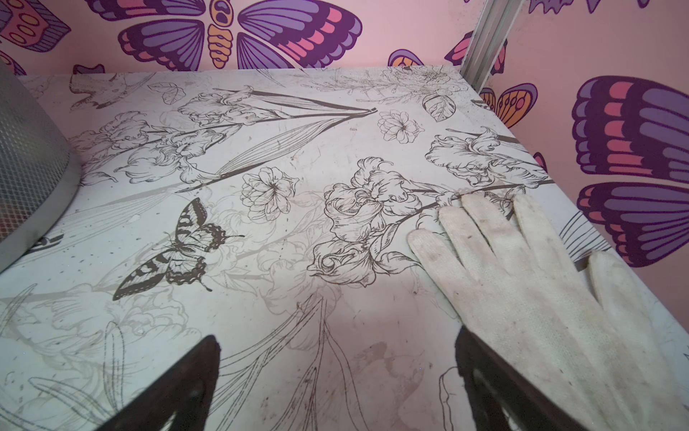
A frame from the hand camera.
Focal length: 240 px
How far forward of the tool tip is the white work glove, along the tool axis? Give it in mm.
About 43 millimetres.
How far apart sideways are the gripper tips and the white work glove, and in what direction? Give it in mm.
For the white work glove: 158 millimetres right.
